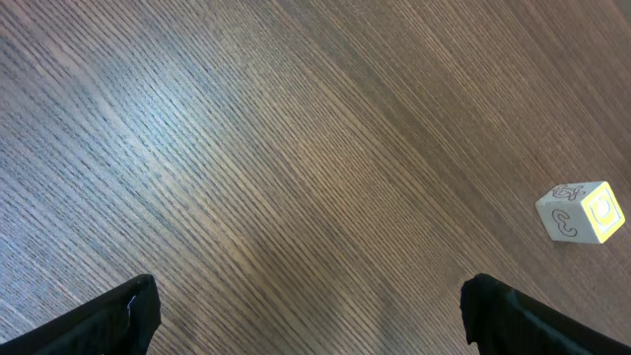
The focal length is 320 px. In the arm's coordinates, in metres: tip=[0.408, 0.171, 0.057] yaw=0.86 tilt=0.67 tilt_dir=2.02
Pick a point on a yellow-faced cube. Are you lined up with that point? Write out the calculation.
Yellow-faced cube: pixel (581, 212)
Spot straight below the gripper: (269, 263)
Gap right in the image: about 0.194 m
Gap up in the image: about 0.029 m
Image right, in the arm's axes = (cos(yaw), sin(yaw)) = (cos(0.86), sin(0.86)) = (0.652, 0.758)
Image up, in the arm's axes = (-sin(yaw), cos(yaw)) = (-0.758, 0.652)
Move = gap right * image right + gap up * image up = 0.194 * (0.652, 0.758) + 0.029 * (-0.758, 0.652) = (0.105, 0.166) m
New position = tip + move = (0.408, 0.171) + (0.105, 0.166) = (0.513, 0.337) m
Length of the move = sqrt(0.105^2 + 0.166^2) = 0.196 m
Lined up (within 0.02 m)? 0.196 >= 0.02, so no
